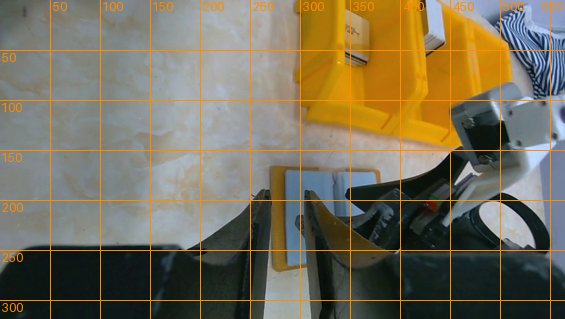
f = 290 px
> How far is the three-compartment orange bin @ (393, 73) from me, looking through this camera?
34.2 centimeters
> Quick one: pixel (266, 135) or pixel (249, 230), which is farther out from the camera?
Pixel (266, 135)
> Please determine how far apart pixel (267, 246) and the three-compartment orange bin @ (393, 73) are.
28.6 centimeters
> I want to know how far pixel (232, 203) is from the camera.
26.9 centimeters
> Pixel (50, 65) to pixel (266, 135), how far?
18.3 centimeters
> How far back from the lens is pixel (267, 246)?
13.6 centimeters
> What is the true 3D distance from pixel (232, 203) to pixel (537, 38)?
80.2 centimeters
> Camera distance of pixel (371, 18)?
37.3 centimeters
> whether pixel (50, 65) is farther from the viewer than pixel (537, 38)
No
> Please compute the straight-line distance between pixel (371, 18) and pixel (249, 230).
36.9 centimeters
